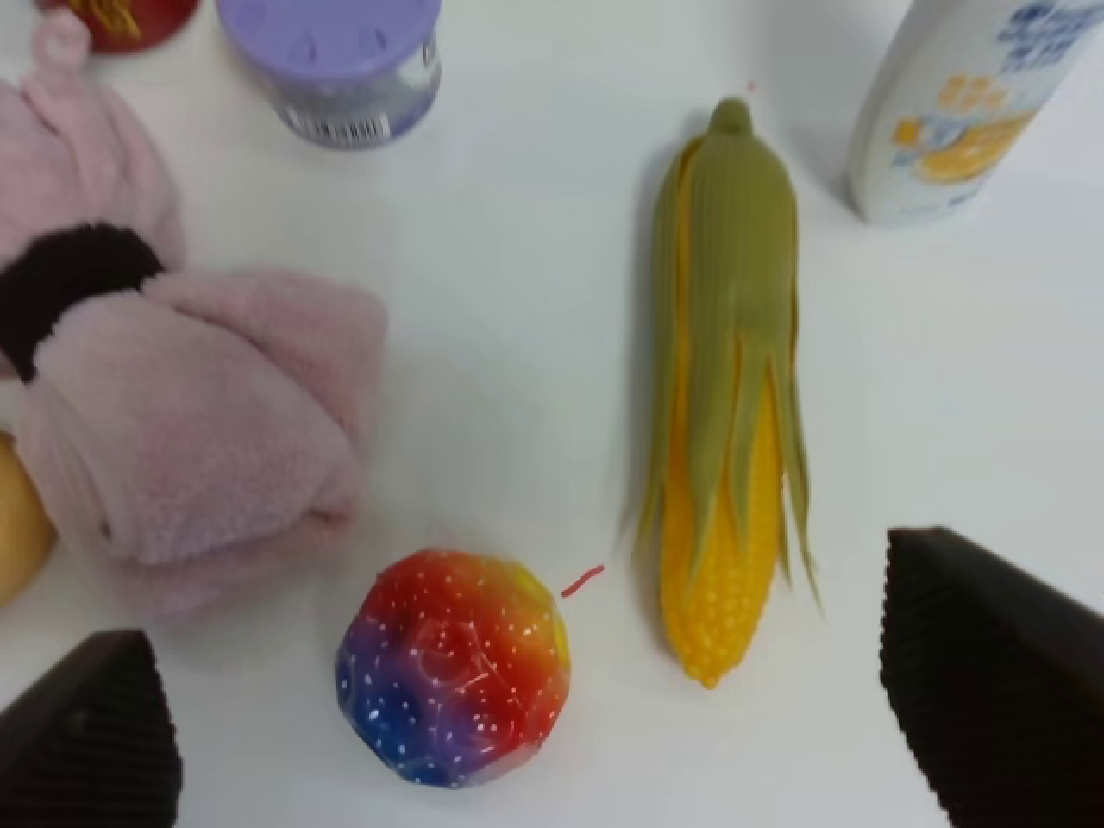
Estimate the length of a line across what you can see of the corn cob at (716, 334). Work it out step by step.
Physical size: about 16.9 cm
Opposite edges: (706, 134), (733, 667)
Size in the image = sqrt((733 - 706)^2 + (667 - 134)^2) = 534 px
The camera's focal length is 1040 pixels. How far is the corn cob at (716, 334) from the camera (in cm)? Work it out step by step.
Depth = focal length * physical size / size in the image = 1040 * 16.9 / 534 = 32.9 cm
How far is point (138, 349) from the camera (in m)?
0.298
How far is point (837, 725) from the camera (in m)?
0.315
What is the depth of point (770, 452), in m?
0.308
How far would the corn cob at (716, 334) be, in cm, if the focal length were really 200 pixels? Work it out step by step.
Depth = focal length * physical size / size in the image = 200 * 16.9 / 534 = 6.3 cm
